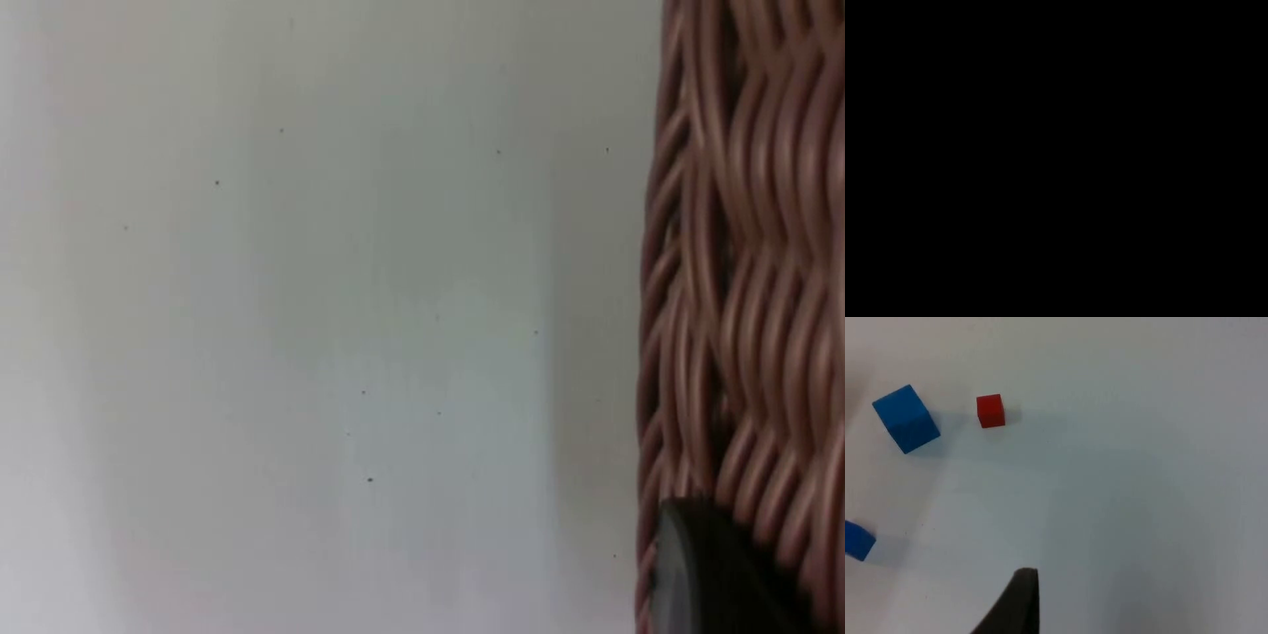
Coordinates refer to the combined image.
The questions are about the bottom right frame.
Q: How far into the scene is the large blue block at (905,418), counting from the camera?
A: roughly 45.6 cm
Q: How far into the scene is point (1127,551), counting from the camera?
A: roughly 42.4 cm
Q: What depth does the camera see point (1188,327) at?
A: roughly 58.2 cm
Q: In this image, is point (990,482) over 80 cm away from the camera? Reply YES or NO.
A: NO
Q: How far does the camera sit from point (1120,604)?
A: roughly 39.8 cm
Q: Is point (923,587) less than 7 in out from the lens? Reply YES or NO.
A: NO
